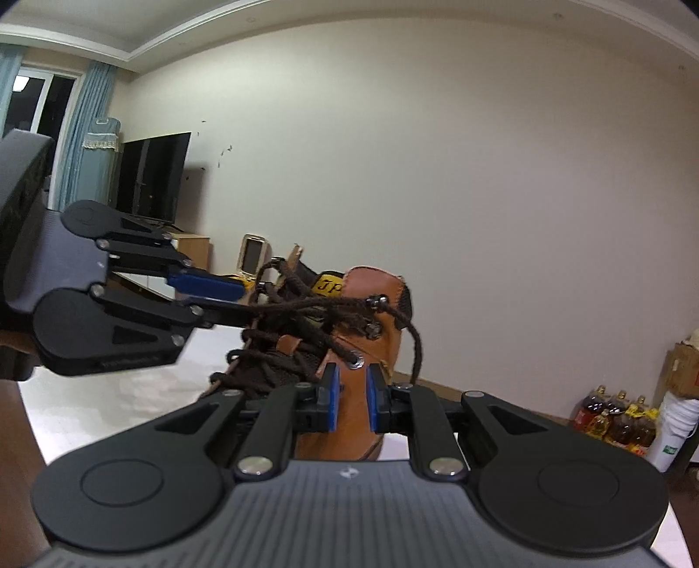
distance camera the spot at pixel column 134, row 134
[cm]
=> 272 cm.
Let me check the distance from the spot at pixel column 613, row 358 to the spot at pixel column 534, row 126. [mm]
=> It comes to 1371 mm.
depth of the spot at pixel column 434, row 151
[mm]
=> Its depth is about 1644 mm.
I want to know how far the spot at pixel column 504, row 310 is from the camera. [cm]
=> About 163 cm.
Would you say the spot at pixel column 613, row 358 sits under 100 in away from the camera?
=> Yes.
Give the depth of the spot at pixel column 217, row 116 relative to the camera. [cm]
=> The depth is 220 cm.
